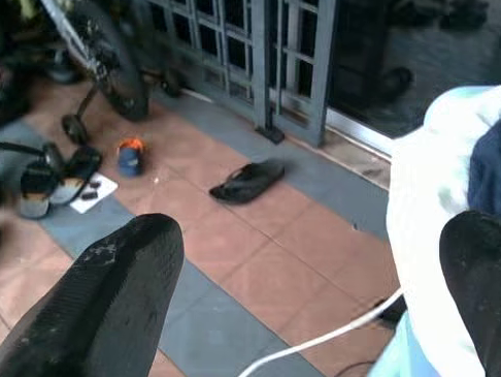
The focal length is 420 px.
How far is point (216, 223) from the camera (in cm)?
112.6
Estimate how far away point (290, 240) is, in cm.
109.7
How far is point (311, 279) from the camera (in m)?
1.022
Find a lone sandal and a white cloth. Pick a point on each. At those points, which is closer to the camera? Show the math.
Lone sandal: pixel (248, 182), depth: about 118.3 cm
White cloth: pixel (423, 255), depth: about 31.3 cm
Depths: 31.3 < 118.3
Answer: white cloth
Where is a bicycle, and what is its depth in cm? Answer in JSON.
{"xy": [77, 38], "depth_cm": 123.9}
